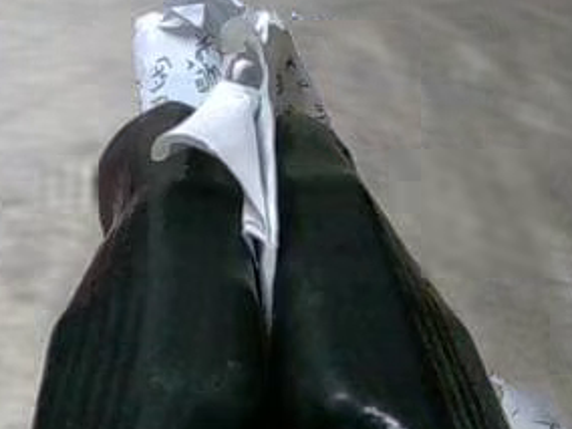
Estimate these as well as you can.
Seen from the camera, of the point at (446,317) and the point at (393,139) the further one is the point at (393,139).
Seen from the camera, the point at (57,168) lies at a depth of sixty-six centimetres.
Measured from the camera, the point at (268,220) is seven centimetres away.
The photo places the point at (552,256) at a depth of sixty-three centimetres.
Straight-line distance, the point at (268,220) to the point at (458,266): fifty-six centimetres.
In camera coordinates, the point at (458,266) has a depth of sixty-one centimetres.
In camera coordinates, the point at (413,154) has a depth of seventy centimetres.
